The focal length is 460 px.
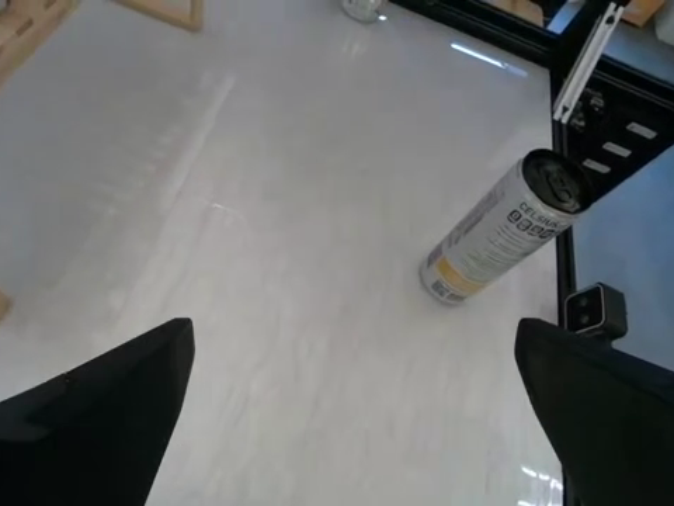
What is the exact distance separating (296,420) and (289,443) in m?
0.02

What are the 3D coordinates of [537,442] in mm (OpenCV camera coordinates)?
(172, 163, 399)

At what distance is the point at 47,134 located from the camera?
1.288ft

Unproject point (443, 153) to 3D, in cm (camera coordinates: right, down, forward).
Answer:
(12.2, -11.5, 53.8)

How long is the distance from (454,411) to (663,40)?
11.609 ft

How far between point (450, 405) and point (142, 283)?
27.5 cm

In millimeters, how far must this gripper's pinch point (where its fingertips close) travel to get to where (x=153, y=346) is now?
46

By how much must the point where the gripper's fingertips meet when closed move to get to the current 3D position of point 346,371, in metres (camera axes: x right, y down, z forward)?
(0.004, 0.077, 0.265)

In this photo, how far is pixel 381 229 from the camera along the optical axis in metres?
0.46

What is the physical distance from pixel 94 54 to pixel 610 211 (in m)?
2.02

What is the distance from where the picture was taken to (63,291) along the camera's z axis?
33.4 centimetres

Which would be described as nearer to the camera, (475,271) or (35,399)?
(35,399)

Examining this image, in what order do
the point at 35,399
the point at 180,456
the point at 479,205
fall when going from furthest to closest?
1. the point at 479,205
2. the point at 180,456
3. the point at 35,399

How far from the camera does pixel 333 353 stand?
37.9 cm

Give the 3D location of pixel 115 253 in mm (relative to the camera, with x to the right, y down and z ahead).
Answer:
(-181, 1, 361)

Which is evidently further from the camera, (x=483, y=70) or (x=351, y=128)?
(x=483, y=70)

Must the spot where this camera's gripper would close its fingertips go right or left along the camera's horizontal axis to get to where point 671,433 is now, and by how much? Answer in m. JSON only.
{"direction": "right", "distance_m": 0.045}

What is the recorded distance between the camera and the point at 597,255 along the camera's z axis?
1780mm

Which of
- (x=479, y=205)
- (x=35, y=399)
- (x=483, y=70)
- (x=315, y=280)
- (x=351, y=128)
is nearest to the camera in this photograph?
(x=35, y=399)

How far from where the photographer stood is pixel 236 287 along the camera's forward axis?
1.245 feet

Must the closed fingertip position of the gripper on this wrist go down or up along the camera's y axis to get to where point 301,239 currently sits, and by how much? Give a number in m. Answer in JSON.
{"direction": "up", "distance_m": 0.033}

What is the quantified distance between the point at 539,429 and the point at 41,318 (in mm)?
418

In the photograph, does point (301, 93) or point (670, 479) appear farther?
point (301, 93)

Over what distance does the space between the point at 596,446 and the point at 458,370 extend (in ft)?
1.11

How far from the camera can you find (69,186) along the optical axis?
1.234 ft

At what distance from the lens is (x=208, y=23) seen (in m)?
0.53

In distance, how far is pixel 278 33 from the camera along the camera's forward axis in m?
0.55
